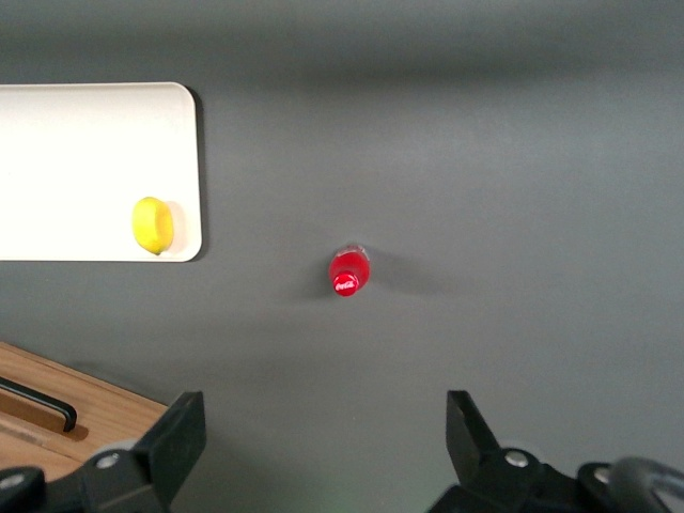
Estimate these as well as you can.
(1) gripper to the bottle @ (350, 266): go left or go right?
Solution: Right.
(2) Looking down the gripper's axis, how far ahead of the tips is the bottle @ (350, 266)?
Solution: Around 37.3 cm.
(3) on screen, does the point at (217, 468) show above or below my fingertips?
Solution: Below.
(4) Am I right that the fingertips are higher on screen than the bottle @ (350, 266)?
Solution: No.
